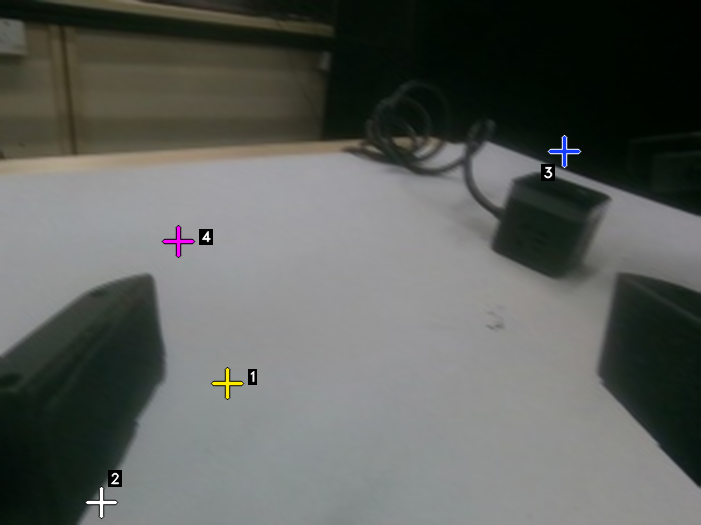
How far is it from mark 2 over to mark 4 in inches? 7.1
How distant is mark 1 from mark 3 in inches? 29.0
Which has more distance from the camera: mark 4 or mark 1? mark 4
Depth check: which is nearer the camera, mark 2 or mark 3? mark 2
